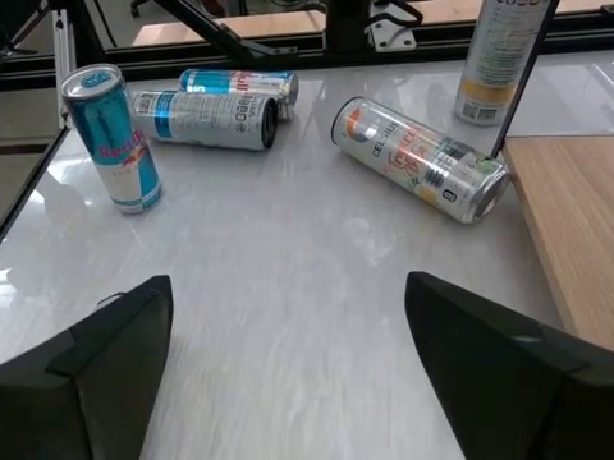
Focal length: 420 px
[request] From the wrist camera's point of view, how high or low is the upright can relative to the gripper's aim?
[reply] 0.1 in up.
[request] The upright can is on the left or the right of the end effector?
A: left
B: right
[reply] A
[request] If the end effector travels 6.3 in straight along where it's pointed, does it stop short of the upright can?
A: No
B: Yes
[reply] B
